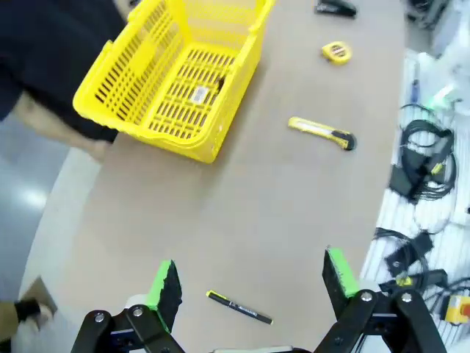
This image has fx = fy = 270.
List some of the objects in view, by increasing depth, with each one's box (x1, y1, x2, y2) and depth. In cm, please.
- black marker pen: [206, 290, 273, 324]; 45.7 cm
- yellow utility knife: [288, 117, 357, 151]; 49.8 cm
- yellow tape measure: [322, 41, 352, 65]; 54.2 cm
- coiled black cable: [374, 227, 429, 293]; 57.0 cm
- coiled black cable: [400, 120, 457, 201]; 57.9 cm
- yellow plastic basket: [73, 0, 275, 163]; 59.0 cm

